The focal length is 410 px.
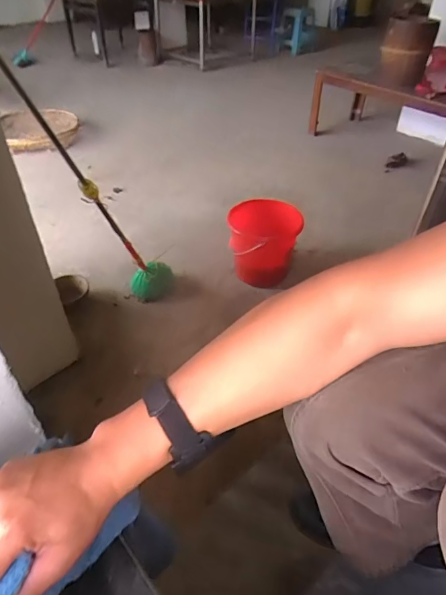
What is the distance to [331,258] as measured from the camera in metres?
1.837

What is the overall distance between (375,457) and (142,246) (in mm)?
1841

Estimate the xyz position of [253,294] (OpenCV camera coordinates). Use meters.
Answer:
(0.133, -0.013, 1.786)

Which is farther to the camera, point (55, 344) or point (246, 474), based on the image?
point (55, 344)

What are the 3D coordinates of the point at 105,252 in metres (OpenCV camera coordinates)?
(-0.497, -0.190, 1.740)

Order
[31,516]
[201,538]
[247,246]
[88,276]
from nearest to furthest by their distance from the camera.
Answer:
[31,516] < [201,538] < [247,246] < [88,276]

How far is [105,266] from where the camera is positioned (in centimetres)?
176.6

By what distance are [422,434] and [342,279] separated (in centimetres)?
13.8

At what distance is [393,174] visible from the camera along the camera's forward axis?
247.2 cm

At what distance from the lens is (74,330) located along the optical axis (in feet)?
4.413

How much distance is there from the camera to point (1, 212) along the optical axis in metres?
1.026

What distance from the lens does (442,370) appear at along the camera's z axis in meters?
0.338

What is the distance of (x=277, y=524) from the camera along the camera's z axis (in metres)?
0.873

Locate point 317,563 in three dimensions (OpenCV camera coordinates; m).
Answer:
(0.192, 0.541, 0.833)

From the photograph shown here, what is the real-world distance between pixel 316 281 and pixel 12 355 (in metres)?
1.187

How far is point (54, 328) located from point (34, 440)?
0.917m

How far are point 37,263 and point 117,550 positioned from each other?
952 mm

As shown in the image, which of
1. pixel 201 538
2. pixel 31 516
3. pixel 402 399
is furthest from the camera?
pixel 201 538

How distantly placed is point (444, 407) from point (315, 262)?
1.450m

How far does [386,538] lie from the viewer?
0.544 meters

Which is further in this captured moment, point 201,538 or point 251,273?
point 251,273

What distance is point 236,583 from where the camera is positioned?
2.690 ft
